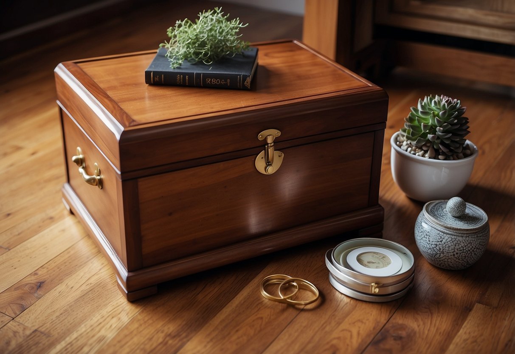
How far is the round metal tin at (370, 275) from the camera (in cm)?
124.8
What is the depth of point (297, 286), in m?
1.247
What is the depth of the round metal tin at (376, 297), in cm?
120.8
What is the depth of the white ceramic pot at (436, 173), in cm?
150.0
